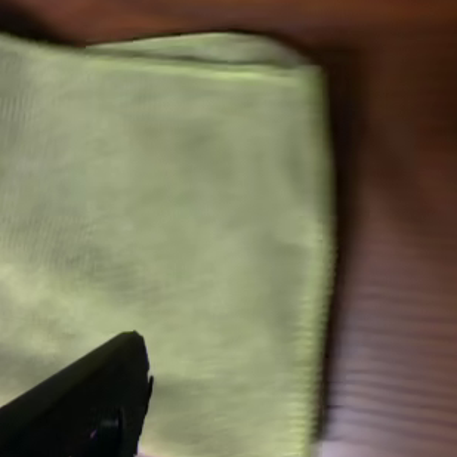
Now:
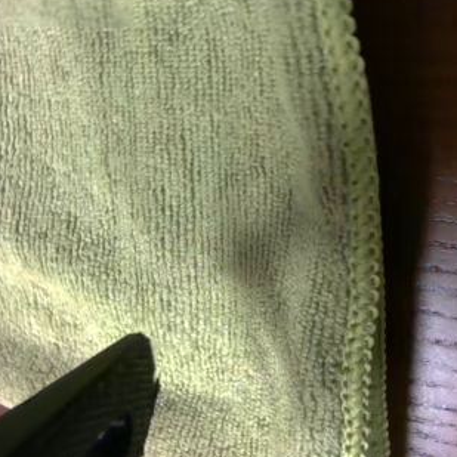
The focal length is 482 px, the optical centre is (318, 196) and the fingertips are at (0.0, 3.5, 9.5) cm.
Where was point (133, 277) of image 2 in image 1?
[142, 292]
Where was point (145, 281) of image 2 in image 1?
[152, 295]
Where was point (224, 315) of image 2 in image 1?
[215, 316]
